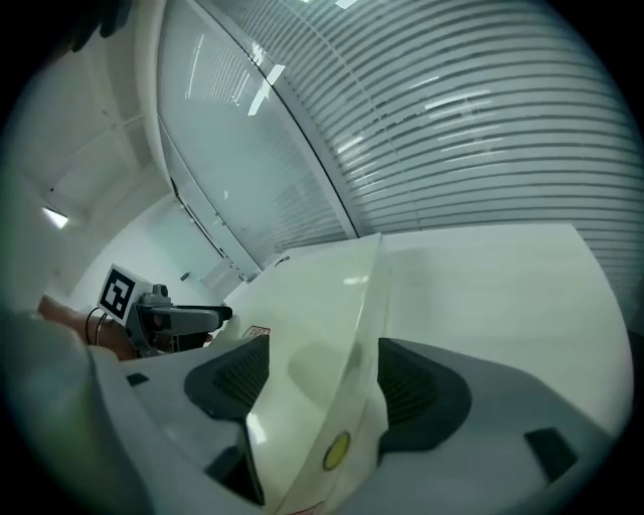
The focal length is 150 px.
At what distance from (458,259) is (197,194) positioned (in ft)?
5.444

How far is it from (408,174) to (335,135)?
17.6 cm

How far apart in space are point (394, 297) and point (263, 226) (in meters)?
0.712

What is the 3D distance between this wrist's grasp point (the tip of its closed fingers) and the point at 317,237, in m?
0.459

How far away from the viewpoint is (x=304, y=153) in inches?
12.65

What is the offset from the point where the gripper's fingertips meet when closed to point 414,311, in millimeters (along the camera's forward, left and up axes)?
(55, -119, -11)

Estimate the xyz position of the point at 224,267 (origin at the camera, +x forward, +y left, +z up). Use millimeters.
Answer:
(1383, 980, -91)

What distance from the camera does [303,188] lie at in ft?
1.403

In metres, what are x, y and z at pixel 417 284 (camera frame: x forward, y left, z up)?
(0.188, -0.132, -0.036)

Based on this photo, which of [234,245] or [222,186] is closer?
[222,186]

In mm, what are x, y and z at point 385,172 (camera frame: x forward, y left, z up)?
(276, -133, 177)

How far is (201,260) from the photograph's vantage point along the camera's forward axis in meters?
2.336

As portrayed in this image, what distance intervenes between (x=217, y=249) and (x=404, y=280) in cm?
314.4

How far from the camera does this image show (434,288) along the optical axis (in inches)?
6.61

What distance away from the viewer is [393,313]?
17.6cm

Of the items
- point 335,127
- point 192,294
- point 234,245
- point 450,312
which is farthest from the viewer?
point 192,294

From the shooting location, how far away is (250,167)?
491 mm

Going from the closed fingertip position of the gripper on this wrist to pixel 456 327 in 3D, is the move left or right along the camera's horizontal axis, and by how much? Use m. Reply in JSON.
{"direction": "right", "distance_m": 0.147}

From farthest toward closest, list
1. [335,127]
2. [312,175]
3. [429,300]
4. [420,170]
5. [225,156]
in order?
[225,156] → [312,175] → [335,127] → [420,170] → [429,300]

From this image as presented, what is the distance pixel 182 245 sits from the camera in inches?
83.47

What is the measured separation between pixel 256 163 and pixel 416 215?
20.77 inches

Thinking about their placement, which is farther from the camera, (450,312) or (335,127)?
(335,127)

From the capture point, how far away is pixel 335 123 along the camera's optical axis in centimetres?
25.9

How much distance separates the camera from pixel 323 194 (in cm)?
40.0

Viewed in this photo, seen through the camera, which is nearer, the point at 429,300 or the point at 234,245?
the point at 429,300

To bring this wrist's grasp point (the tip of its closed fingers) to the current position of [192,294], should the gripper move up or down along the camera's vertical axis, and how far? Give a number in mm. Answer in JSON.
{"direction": "down", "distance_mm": 588}

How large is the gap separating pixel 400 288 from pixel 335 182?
285mm
